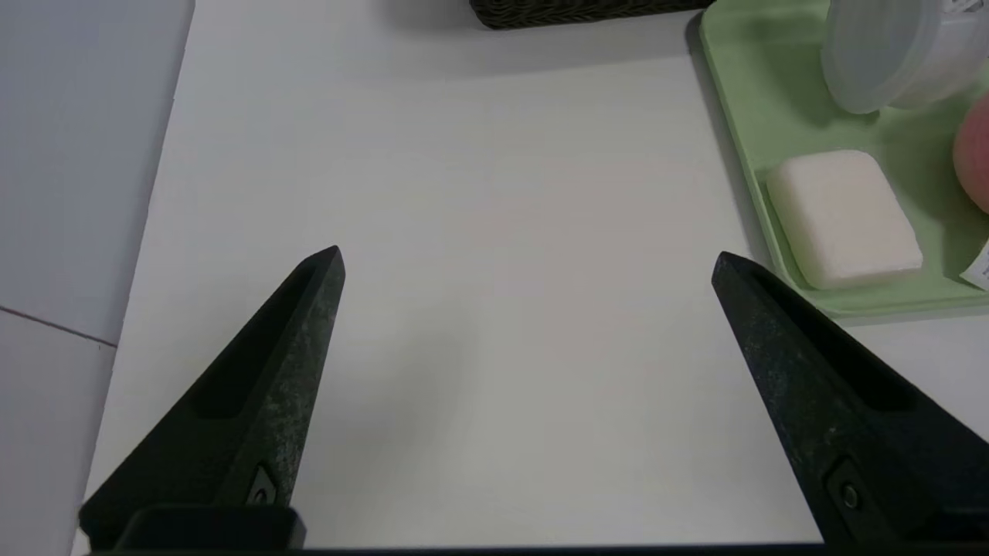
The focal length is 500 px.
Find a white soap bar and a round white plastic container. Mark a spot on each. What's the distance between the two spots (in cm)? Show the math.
White soap bar: pixel (839, 213), depth ~ 29.0 cm
Round white plastic container: pixel (905, 52), depth ~ 29.0 cm
Gap across the image ~ 10.2 cm
Depth gap = 29.0 - 29.0 = 0.0 cm
Total distance = sqrt(gap across the image**2 + depth gap**2) = sqrt(10.2**2 + 0.0**2) = 10.2 cm
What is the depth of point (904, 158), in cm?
33.2
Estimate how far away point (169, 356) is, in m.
0.32
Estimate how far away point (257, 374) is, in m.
0.08
